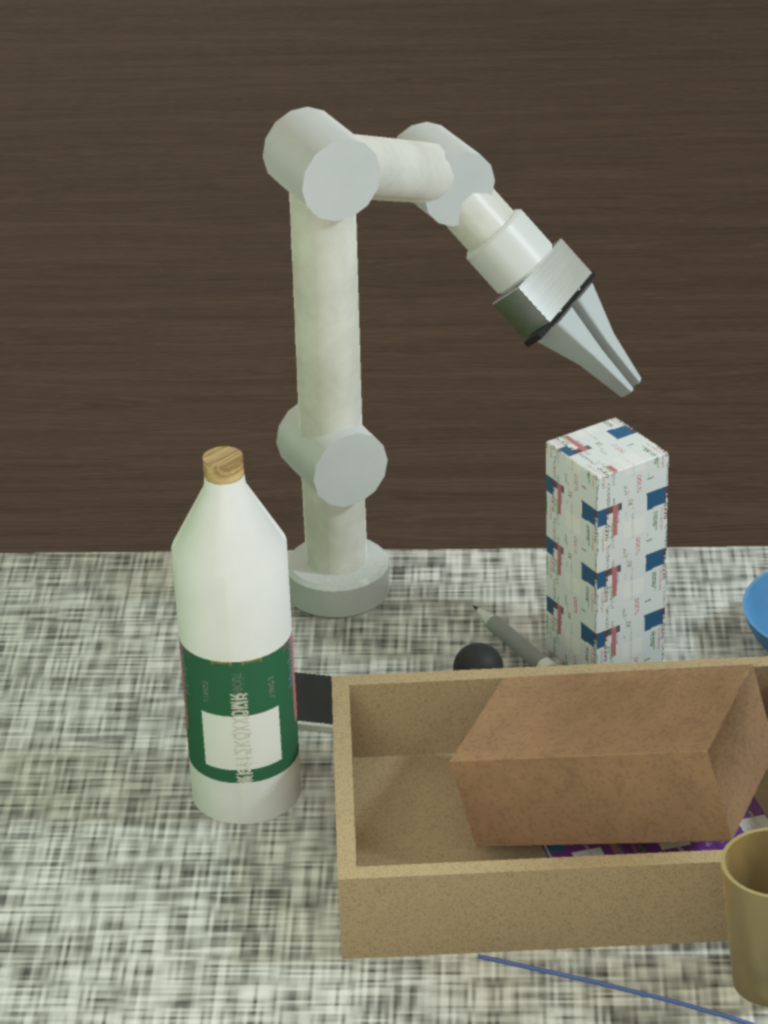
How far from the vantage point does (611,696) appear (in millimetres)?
2141

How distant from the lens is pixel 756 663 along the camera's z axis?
2.237 metres

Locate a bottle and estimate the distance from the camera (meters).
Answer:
(236, 649), 2.115 meters

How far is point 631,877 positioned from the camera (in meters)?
2.027

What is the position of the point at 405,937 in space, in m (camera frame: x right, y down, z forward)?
(0.016, 0.314, 2.049)

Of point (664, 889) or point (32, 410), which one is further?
point (32, 410)

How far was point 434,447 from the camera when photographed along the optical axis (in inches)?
158.23

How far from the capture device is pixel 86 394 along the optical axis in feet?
13.746

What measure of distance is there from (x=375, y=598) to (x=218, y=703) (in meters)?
0.338

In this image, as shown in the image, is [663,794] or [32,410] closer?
[663,794]

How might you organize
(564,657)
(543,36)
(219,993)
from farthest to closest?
(543,36) → (564,657) → (219,993)

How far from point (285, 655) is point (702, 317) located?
2.304 metres

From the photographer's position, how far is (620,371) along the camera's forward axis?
2534 millimetres

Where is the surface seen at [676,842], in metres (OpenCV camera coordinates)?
(0.225, 0.255, 2.142)

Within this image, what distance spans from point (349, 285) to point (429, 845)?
1.556ft

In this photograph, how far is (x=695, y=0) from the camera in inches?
216.37

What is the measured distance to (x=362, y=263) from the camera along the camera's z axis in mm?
4540

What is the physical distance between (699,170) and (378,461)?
2.540 m
